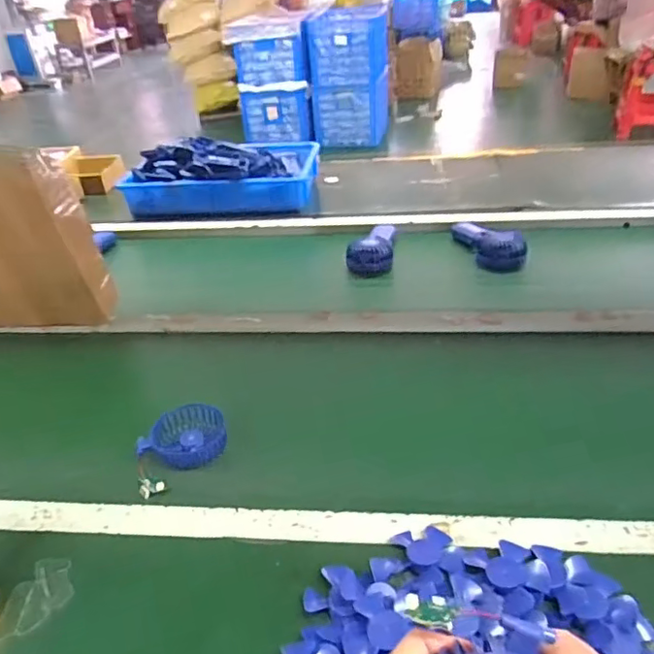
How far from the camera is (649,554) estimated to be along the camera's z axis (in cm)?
51.3

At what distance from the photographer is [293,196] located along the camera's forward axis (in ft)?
4.012

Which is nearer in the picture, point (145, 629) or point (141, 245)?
point (145, 629)

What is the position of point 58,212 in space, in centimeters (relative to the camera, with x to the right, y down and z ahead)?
(-35.8, -15.0, 76.2)

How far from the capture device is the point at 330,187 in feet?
4.572

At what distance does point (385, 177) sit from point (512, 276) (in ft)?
1.563

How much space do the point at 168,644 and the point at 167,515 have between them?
0.138 meters

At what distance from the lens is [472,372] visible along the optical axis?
0.882 metres

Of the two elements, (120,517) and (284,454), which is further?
(284,454)

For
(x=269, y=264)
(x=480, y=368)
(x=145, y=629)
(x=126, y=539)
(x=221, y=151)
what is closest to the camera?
(x=145, y=629)

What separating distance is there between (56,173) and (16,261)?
6.16 inches

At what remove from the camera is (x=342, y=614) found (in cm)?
47.1

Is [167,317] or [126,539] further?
[167,317]

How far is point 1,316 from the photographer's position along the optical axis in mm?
909

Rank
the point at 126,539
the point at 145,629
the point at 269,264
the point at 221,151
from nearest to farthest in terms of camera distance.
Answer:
1. the point at 145,629
2. the point at 126,539
3. the point at 221,151
4. the point at 269,264

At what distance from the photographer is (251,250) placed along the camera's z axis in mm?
1423

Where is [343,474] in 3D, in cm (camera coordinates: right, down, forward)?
(2.5, 23.8, 89.5)

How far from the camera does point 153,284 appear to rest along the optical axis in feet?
5.055

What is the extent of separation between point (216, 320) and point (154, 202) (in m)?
0.478

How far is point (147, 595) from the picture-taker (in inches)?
20.41

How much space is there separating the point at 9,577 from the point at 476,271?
0.842 metres

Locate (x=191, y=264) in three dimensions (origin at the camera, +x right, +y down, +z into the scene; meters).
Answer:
(-0.367, -0.166, 1.540)

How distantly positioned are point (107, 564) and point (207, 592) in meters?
0.108
